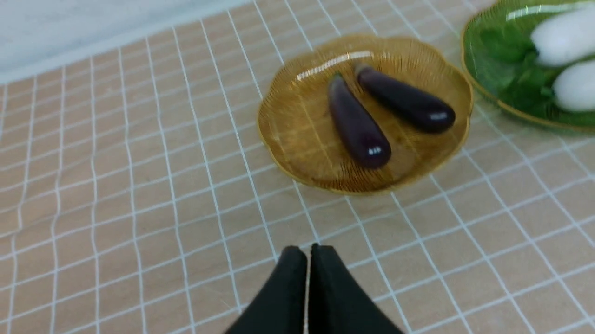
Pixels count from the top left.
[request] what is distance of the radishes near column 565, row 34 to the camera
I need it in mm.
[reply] 477 mm
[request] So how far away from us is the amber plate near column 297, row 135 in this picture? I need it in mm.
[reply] 526 mm
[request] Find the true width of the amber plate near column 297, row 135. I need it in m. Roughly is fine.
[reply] 0.24 m
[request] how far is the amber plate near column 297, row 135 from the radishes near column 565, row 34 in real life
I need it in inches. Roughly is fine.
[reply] 13 in
